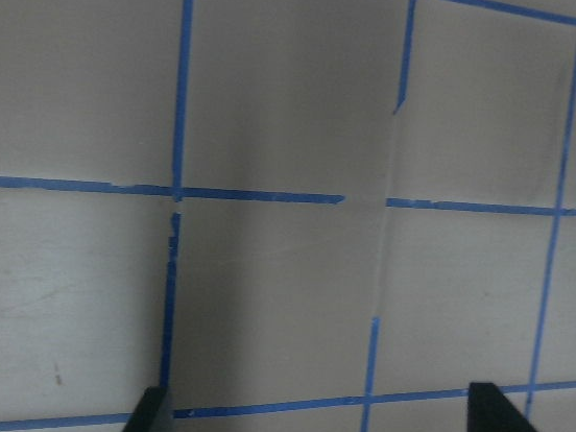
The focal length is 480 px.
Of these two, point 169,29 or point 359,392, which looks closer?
point 169,29

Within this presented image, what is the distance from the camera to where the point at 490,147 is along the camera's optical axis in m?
0.599

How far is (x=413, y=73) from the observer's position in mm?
558

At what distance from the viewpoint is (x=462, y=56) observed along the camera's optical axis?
1.886ft

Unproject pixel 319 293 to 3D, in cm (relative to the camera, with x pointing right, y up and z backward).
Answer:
(3.6, -8.9, -55.2)

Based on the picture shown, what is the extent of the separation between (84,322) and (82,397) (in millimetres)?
78

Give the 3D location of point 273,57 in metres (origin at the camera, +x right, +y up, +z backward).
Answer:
(-0.015, 0.166, -0.509)

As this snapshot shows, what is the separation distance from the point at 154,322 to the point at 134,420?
394 mm

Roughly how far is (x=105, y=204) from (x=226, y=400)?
0.819ft

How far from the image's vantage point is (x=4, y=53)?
436 millimetres

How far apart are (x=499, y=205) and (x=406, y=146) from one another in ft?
0.497

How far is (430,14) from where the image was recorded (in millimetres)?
556

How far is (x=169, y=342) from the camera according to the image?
19.94 inches

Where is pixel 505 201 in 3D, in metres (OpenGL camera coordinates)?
(0.274, 0.018, -0.614)

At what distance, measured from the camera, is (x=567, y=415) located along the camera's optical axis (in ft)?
2.245

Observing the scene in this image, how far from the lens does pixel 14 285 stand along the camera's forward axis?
457mm

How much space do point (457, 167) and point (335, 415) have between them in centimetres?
33.2

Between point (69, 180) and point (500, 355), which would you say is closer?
point (69, 180)

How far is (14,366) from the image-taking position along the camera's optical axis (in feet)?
1.522

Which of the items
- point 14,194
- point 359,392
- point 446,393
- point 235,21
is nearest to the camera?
point 14,194

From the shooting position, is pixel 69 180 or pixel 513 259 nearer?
pixel 69 180

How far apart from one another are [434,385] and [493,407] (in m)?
0.526

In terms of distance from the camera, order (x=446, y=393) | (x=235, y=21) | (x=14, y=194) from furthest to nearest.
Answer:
(x=446, y=393)
(x=235, y=21)
(x=14, y=194)
